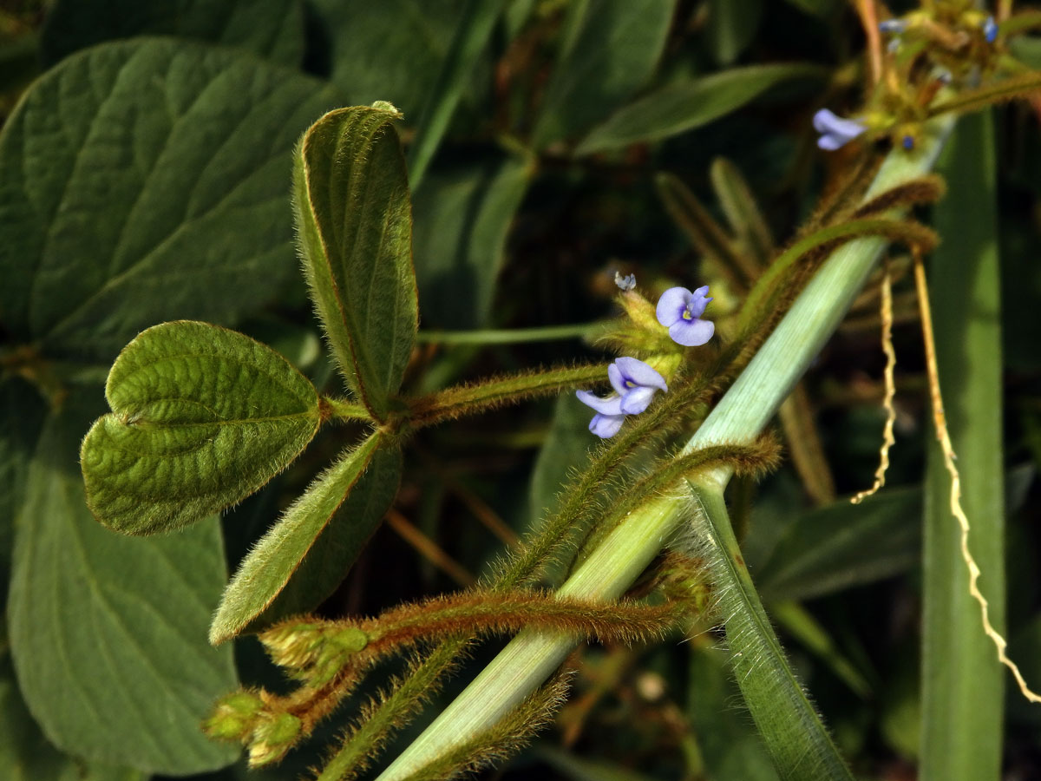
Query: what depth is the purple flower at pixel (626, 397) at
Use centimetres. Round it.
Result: 17 centimetres, roughly.
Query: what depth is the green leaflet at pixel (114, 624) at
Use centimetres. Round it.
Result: 21 centimetres, roughly.
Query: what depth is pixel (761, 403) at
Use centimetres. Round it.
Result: 18 centimetres, roughly.
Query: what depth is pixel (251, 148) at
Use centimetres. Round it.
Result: 22 centimetres, roughly.
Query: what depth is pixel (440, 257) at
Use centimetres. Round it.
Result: 26 centimetres, roughly.
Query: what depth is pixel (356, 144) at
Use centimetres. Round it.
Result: 16 centimetres, roughly.
